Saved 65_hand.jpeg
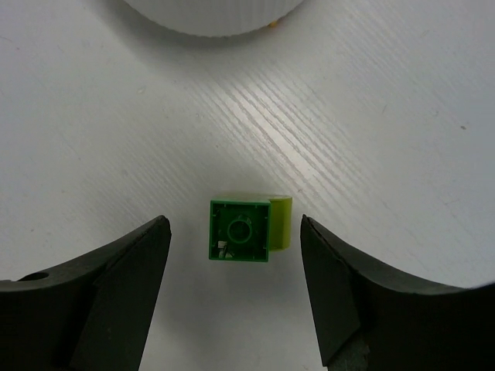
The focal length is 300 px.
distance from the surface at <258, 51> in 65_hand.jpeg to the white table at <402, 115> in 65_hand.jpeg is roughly 10.1 cm
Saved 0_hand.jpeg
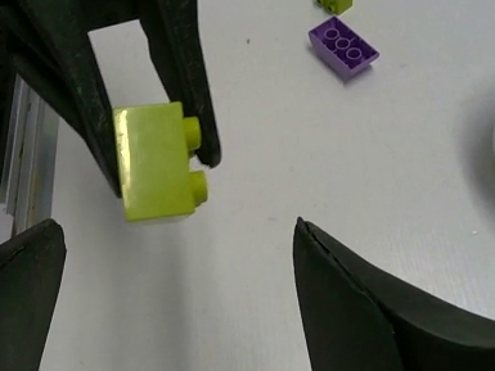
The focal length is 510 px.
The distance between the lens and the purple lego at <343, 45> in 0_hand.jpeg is 47.6 cm.
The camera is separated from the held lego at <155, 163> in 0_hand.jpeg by 13.6 cm.
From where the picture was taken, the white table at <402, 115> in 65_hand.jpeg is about 19.3 cm away.
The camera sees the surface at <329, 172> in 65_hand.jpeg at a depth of 19.7 cm.
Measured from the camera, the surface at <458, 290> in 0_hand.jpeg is 37.9 cm away.
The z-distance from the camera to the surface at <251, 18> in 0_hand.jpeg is 53.3 cm.
